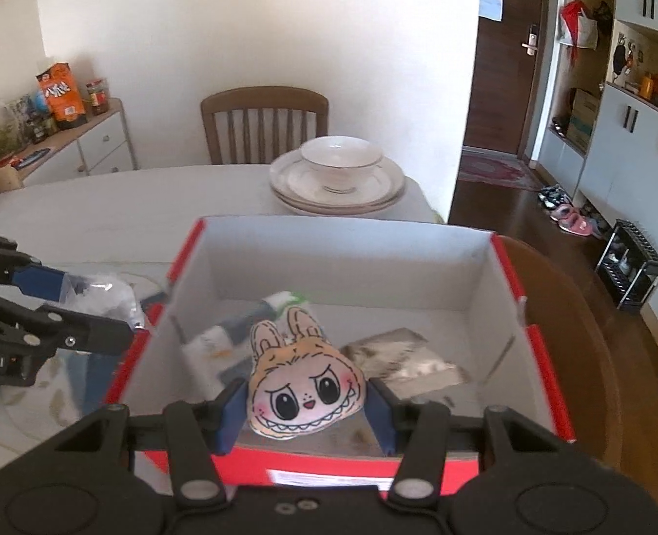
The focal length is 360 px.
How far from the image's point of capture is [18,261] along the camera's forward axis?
0.490 ft

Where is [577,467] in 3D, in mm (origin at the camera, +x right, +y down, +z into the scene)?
(51, 38, 52)

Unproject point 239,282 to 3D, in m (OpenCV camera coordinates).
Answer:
(-0.093, 0.015, 0.370)

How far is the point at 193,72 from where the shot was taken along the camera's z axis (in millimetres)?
1099

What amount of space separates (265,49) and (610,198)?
2.042 m

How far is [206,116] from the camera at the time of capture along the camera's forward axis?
1.141 m

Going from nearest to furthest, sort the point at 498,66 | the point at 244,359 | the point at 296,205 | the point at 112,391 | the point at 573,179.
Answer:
the point at 112,391
the point at 244,359
the point at 296,205
the point at 573,179
the point at 498,66

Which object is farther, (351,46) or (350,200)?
(351,46)

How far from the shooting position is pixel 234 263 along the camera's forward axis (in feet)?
1.162

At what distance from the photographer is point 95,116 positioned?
3.526ft

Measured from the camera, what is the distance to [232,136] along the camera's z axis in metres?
1.226

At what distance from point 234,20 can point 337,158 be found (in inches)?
34.91

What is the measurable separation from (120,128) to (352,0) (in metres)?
0.960

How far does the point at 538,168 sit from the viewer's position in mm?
2564

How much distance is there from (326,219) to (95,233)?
417mm

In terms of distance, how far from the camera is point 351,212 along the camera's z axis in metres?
0.459

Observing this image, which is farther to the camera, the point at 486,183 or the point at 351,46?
the point at 486,183

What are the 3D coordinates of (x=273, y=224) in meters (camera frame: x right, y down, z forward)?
(-0.050, -0.039, 0.326)

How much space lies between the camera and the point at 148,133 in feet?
4.068

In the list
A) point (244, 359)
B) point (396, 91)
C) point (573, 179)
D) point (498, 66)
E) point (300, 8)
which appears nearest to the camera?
point (244, 359)

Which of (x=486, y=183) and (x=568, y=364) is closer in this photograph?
(x=568, y=364)

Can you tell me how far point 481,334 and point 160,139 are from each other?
4.475 feet

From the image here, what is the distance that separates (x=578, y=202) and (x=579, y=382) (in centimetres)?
237.1
